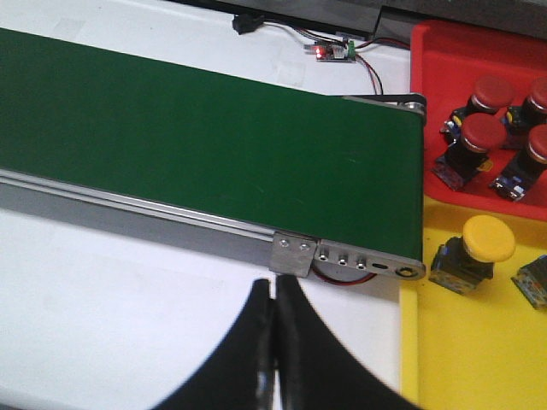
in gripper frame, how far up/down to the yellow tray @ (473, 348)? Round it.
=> 16cm down
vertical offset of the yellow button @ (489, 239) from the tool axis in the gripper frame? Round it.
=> 7cm down
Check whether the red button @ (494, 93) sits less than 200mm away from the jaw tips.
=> no
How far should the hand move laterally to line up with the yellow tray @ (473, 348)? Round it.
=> 16cm right
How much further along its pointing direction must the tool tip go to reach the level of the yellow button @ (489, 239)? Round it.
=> 18cm
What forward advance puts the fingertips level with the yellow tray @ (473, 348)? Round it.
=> 18cm
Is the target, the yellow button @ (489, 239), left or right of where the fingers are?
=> right
